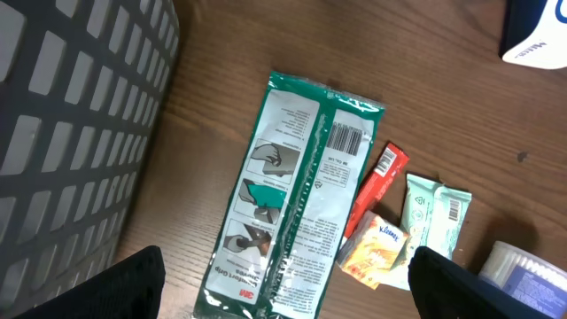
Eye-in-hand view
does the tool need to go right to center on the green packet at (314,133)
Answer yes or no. Yes
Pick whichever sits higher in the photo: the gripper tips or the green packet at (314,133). The green packet at (314,133)
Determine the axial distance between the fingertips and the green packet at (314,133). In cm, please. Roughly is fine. Approx. 24 cm
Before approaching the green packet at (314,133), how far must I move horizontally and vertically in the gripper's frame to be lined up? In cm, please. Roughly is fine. Right by 3 cm and down by 4 cm
